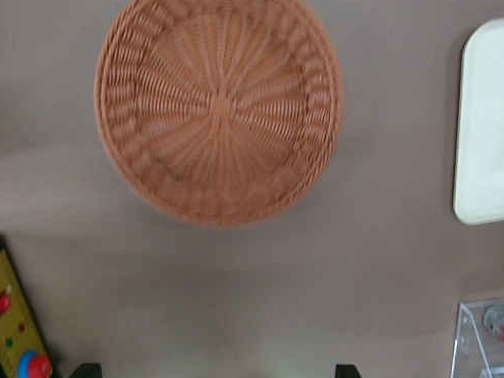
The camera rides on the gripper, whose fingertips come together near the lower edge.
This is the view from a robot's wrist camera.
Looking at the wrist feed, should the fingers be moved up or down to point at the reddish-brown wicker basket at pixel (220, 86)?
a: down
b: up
b
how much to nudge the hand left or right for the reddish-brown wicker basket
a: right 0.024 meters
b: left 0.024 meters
b
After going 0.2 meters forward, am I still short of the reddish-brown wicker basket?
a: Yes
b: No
a
